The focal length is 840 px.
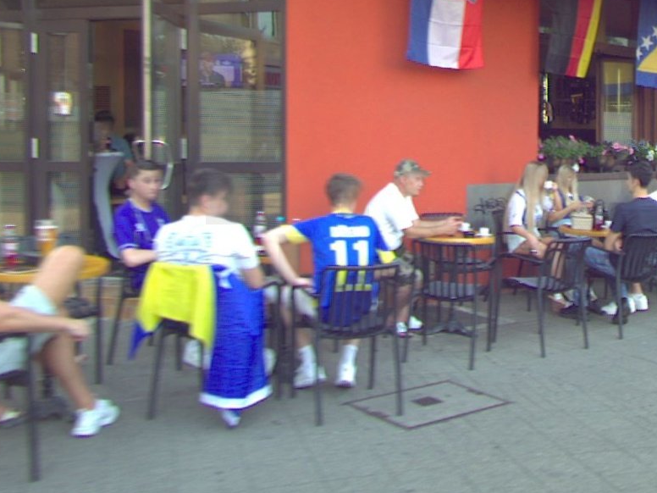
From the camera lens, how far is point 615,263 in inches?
255

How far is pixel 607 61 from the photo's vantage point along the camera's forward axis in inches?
399

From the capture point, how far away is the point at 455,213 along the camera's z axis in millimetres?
6443

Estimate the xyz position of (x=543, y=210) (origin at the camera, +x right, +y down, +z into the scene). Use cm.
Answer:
(201, -31, 765)

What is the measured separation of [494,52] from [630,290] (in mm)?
2539

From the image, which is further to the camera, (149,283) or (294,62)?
(294,62)

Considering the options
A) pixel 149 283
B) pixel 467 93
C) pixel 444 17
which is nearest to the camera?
pixel 149 283

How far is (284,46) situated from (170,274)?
3.20 meters

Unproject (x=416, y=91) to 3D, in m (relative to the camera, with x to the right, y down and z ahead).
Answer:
(0.79, -1.32, 7.36)

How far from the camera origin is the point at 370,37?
7.19m

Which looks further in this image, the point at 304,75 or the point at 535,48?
the point at 535,48

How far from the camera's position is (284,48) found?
7125mm

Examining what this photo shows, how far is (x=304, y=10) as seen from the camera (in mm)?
7100

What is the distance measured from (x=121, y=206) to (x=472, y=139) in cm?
339

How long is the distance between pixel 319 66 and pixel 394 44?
0.69 m

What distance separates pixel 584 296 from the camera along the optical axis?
670 cm

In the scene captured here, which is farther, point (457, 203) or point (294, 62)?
point (457, 203)

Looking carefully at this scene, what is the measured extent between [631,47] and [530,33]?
6.84ft

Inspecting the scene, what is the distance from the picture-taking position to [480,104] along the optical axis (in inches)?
304

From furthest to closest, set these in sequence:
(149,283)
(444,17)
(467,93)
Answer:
1. (467,93)
2. (444,17)
3. (149,283)

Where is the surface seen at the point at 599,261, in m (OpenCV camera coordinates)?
(2.20, 0.13, 6.63)

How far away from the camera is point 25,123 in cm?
805

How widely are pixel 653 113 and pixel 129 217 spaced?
6950 mm
